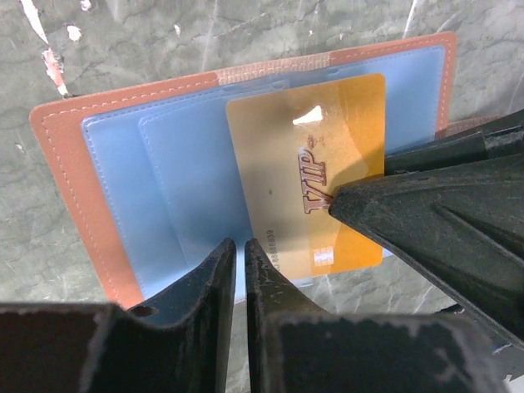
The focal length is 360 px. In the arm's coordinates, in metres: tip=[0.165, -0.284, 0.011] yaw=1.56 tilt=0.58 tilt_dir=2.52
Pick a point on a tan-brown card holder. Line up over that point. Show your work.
Tan-brown card holder: pixel (69, 141)
Going straight down, the gripper lands at: (233, 235)
Gap right in the image ~ -0.057 m
Gap up in the image ~ 0.046 m
Image right, in the arm's axes = (cos(yaw), sin(yaw)) = (cos(1.56), sin(1.56)) = (0.011, 1.000)
Image up, in the arm's axes = (-sin(yaw), cos(yaw)) = (-1.000, 0.011)
Move = gap right * image right + gap up * image up = -0.057 * (0.011, 1.000) + 0.046 * (-1.000, 0.011) = (-0.047, -0.056) m
Target = tip + move = (0.165, -0.284) + (-0.047, -0.056) = (0.118, -0.340) m
Distance to move = sqrt((-0.047)**2 + (-0.056)**2) = 0.073 m
Lined up to begin with (within 0.02 m)? 0.073 >= 0.02, so no
